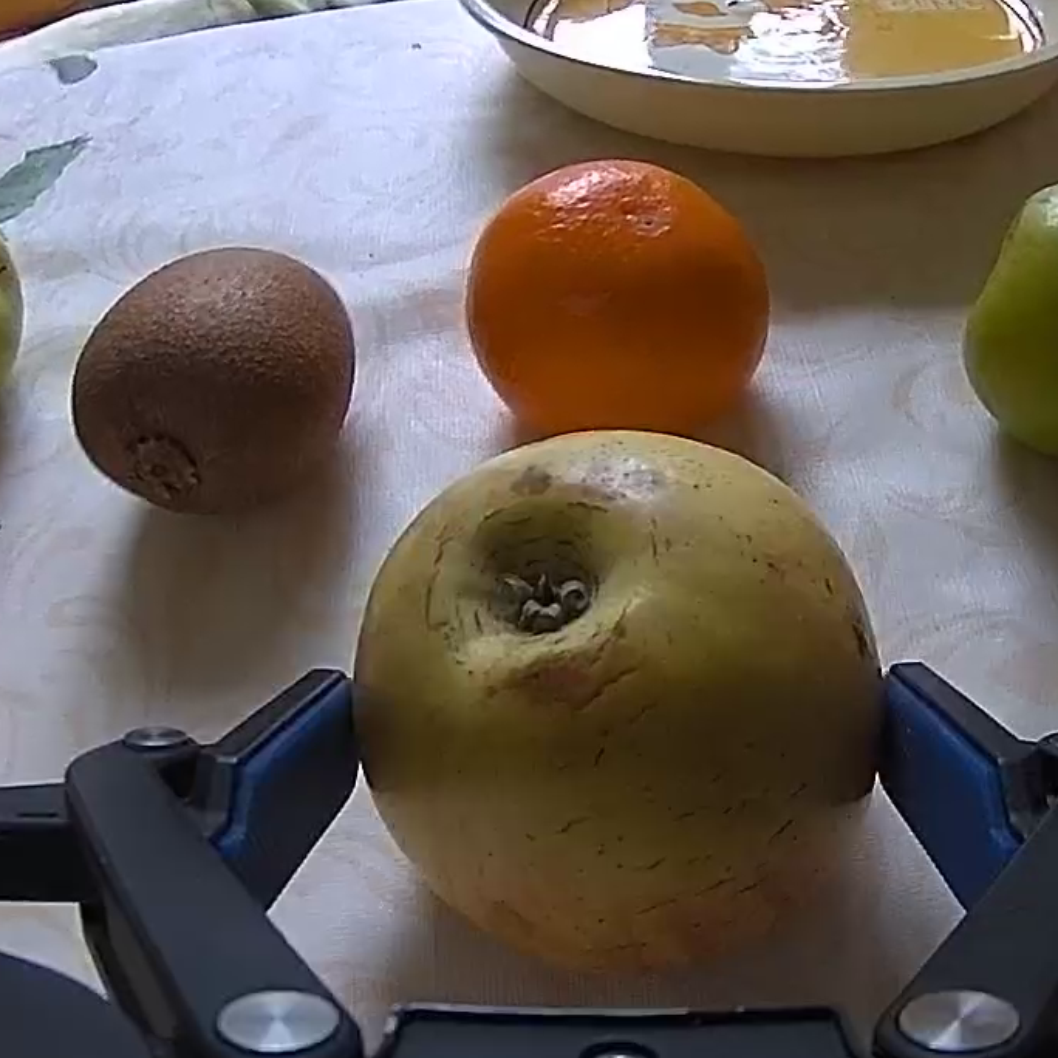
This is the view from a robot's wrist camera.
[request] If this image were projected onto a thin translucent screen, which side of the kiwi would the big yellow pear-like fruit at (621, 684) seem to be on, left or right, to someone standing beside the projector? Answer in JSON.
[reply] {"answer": "right"}
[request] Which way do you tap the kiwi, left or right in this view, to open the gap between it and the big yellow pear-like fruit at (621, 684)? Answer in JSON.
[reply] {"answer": "left"}
